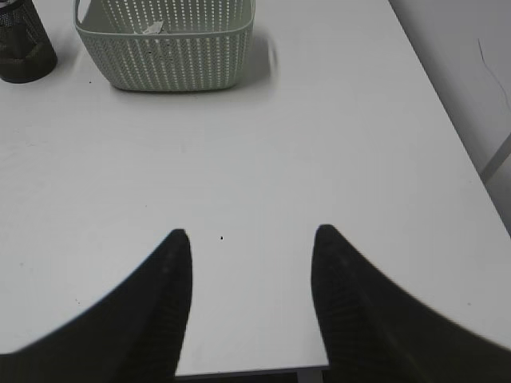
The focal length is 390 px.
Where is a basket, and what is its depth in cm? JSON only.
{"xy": [149, 45], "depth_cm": 43.1}
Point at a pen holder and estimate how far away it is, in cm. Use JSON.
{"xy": [27, 53], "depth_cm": 49.1}
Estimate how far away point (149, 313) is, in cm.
7.7
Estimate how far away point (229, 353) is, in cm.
30.7
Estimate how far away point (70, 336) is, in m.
0.067
